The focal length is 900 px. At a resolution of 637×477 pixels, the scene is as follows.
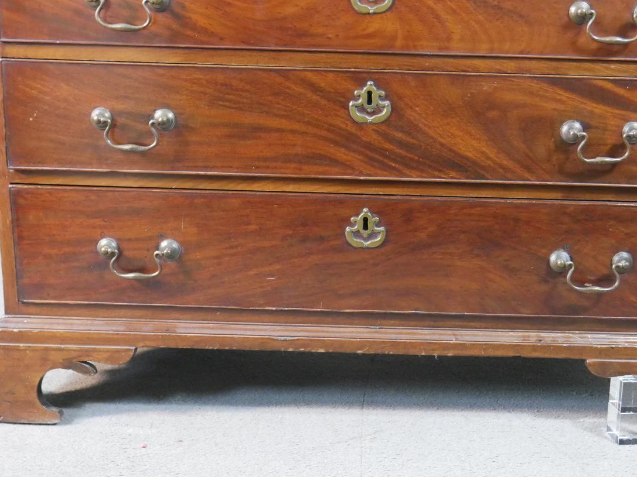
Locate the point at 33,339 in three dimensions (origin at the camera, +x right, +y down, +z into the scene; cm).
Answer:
(-49, 17, 155)

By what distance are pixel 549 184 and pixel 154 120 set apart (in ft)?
2.13

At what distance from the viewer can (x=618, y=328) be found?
4.95 feet

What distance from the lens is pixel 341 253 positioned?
1.51 meters

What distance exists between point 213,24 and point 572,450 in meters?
0.91

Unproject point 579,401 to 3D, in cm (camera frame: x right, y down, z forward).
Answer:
(49, 31, 167)

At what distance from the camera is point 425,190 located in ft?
4.85

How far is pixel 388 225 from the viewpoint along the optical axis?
1489 mm

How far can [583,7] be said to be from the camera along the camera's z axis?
1.37m

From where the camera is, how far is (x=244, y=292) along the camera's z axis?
1.53 m

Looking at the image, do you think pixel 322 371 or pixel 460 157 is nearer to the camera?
pixel 460 157

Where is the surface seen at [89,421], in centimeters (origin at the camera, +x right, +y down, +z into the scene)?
(-40, 32, 159)

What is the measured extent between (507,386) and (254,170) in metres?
0.68

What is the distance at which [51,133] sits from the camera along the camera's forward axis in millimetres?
1482

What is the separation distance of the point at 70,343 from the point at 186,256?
0.82 feet

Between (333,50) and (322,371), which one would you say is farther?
(322,371)

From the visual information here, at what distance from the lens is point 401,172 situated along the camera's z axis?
4.81ft

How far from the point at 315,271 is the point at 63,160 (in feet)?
1.49

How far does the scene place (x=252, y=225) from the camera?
1.50 m

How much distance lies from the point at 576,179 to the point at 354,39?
0.43 meters

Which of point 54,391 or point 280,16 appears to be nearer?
point 280,16
